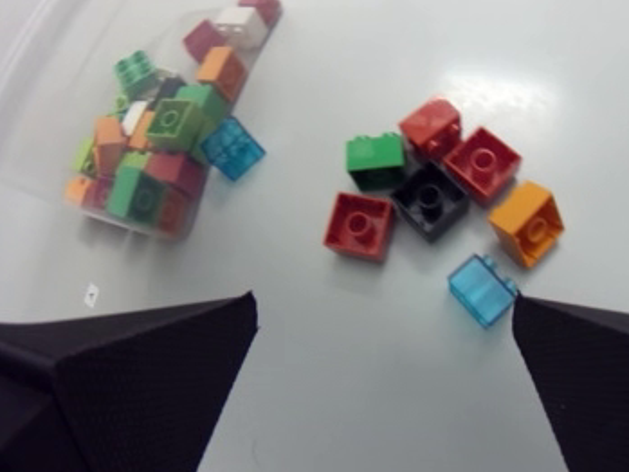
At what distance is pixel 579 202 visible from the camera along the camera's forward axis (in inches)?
7.87

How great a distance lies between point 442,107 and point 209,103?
16.7 centimetres

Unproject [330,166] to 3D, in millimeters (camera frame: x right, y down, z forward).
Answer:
(10, -45, 262)

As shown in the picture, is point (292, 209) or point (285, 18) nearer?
point (292, 209)

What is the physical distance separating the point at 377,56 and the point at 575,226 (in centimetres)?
18.2

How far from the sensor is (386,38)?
0.277 metres

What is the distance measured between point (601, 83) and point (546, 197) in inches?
4.66

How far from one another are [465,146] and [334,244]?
92mm

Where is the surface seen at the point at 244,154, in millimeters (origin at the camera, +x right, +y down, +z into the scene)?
(-49, -55, 274)

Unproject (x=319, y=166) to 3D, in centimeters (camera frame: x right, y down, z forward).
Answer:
(0.3, -4.5, 26.5)

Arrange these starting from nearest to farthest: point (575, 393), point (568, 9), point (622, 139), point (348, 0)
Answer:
point (575, 393) → point (622, 139) → point (568, 9) → point (348, 0)

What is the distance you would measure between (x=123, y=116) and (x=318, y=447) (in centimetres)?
22.5

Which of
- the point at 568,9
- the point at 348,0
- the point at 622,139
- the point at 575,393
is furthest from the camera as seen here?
the point at 348,0

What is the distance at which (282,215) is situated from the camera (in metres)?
0.265

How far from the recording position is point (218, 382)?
90 millimetres

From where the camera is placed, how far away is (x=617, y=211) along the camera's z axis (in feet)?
0.621

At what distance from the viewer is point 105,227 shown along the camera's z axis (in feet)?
1.065

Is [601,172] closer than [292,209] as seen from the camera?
Yes

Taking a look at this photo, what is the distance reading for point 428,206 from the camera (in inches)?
8.25

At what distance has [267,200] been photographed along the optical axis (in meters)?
0.272

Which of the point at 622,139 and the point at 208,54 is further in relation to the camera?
the point at 208,54

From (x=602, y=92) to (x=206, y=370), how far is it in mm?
275

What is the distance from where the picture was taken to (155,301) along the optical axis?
0.929 ft
